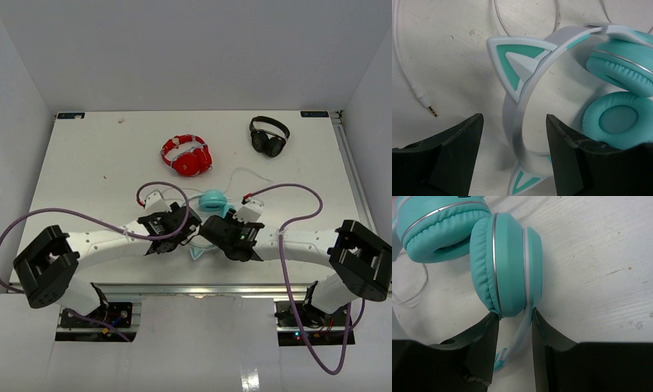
What's the distance between the gripper's fingertips and the whitish headband seen at 516,122 in inches? Leave out the unit.
Answer: 1.1
